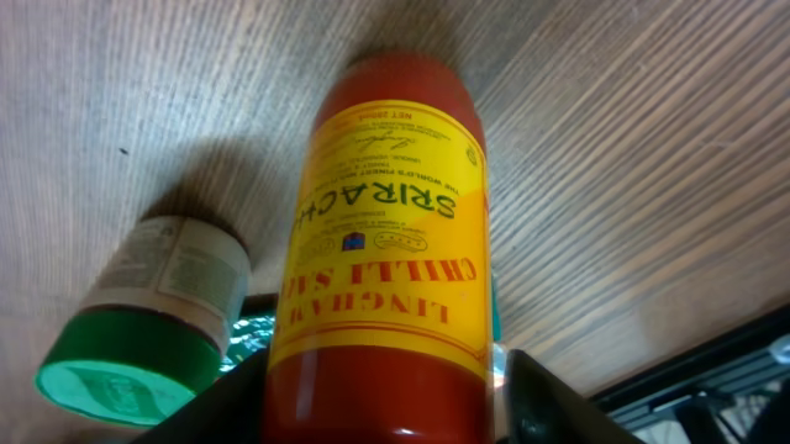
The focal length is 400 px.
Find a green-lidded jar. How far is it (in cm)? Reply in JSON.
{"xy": [132, 359], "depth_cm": 15.1}
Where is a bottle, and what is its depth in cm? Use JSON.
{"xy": [377, 374], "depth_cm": 7.1}
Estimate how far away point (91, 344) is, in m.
0.150
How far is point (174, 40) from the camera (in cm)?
15.0
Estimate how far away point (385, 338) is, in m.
0.075
